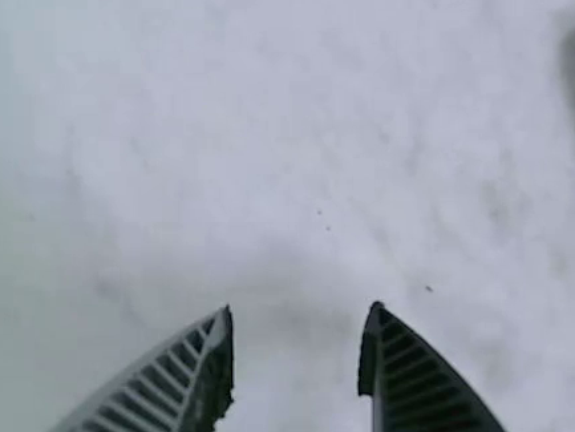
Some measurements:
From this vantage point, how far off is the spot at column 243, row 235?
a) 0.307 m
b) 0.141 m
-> b)
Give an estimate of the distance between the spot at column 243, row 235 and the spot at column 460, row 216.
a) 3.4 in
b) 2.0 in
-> b)
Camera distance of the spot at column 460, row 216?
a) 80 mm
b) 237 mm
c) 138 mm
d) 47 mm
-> c)
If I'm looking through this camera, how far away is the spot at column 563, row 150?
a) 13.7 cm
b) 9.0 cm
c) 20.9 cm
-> a)
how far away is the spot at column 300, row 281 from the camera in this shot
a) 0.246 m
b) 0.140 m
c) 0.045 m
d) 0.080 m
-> b)
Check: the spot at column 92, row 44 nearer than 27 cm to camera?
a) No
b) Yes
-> b)
